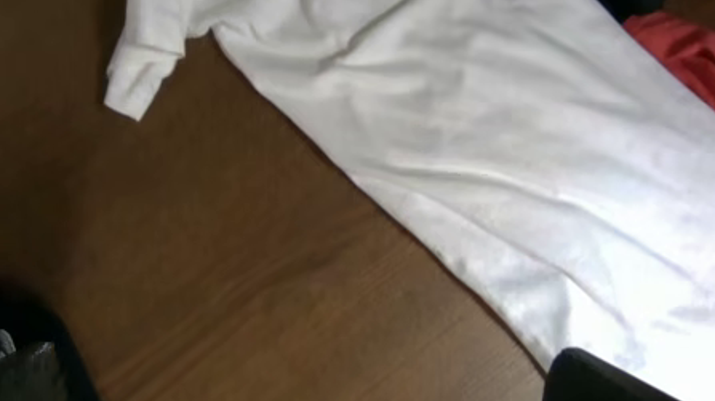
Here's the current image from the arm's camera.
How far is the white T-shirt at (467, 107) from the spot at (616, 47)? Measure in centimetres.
They're about 9.6 centimeters apart.
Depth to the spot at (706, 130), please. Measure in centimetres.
31.8 centimeters.
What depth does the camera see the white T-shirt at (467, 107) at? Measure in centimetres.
30.8 centimeters.
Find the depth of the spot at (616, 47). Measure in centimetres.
Roughly 31.8 centimeters.
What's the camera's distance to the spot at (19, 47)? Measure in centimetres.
Maybe 31.8 centimeters.
